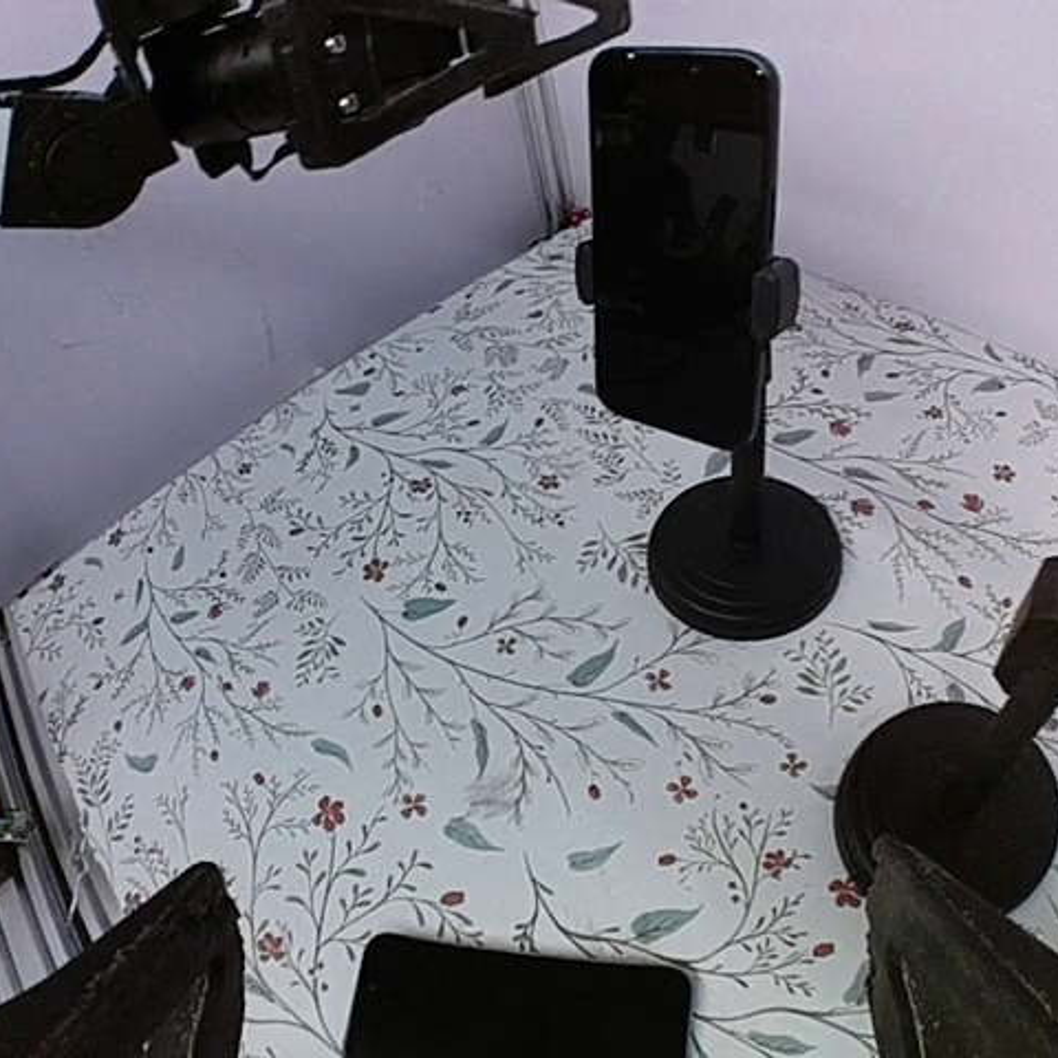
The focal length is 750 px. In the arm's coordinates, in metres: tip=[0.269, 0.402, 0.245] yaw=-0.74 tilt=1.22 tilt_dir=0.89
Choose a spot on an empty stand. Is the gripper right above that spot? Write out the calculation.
Empty stand: at (944, 812)
Going straight down, the gripper lands at: (651, 1039)
Gap right in the picture: about 0.139 m
Gap up in the picture: about 0.077 m
Picture right, in the arm's axes = (cos(yaw), sin(yaw)) = (cos(-0.74), sin(-0.74)) = (0.738, -0.674)
Picture up, in the arm's axes = (-sin(yaw), cos(yaw)) = (0.674, 0.738)
Move = gap right * picture right + gap up * picture up = 0.139 * (0.738, -0.674) + 0.077 * (0.674, 0.738) = (0.154, -0.037) m
Goal = tip + move = (0.269, 0.402) + (0.154, -0.037) = (0.423, 0.365) m
Length of the move = sqrt(0.154^2 + (-0.037)^2) = 0.158 m
Lined up (within 0.02 m)? 0.158 >= 0.02, so no
